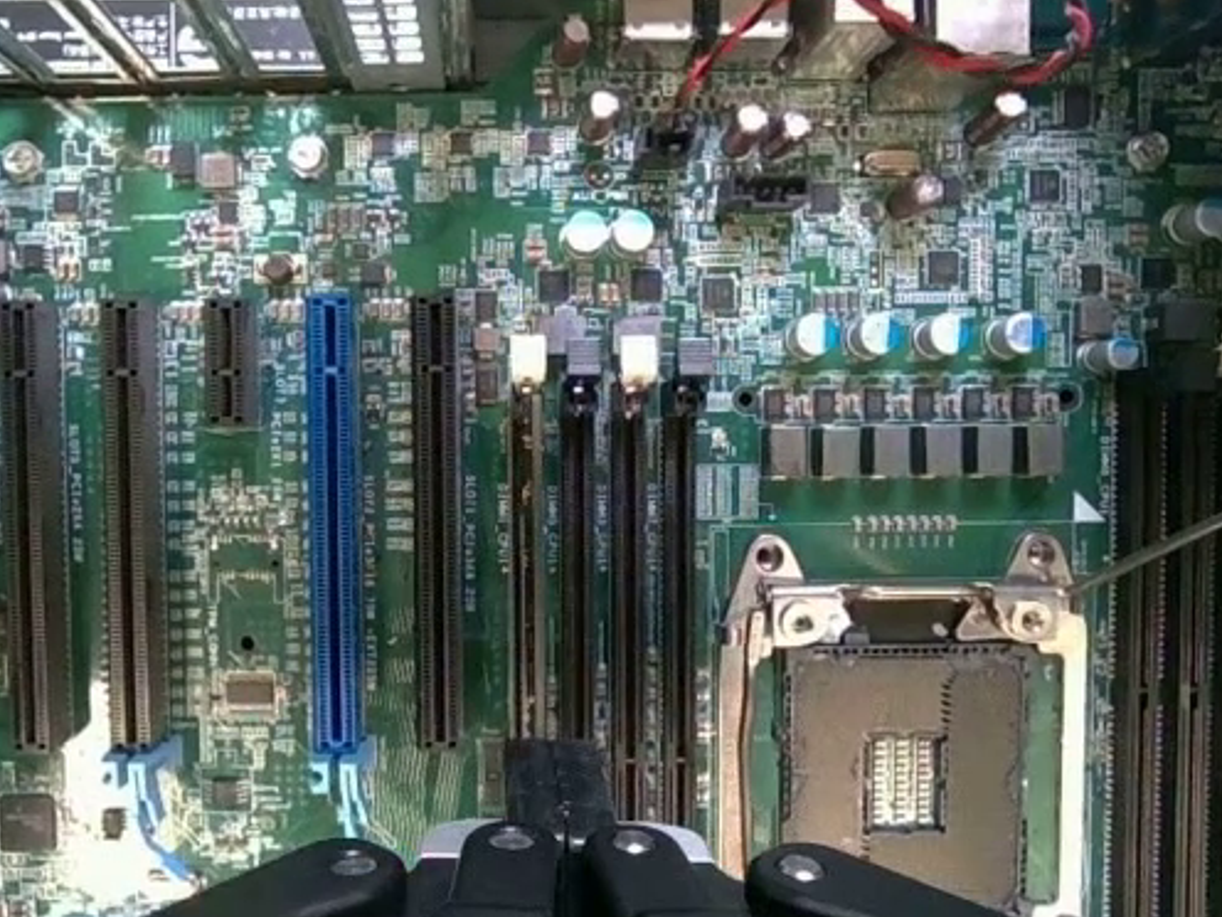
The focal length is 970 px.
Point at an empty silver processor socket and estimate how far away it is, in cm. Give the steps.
Location: (907, 745)
Edge pixels: (720, 737), (1082, 737)
Span in pixels = 1082 - 720 = 362 px
Actual span ≈ 7.7 cm
Depth = focal length · actual span / span in pixels = 970 · 7.7 / 362 = 20.6 cm
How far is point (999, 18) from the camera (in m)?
0.168
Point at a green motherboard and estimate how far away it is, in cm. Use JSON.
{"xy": [257, 610], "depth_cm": 20.3}
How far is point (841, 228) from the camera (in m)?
0.199
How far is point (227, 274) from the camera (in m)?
0.200
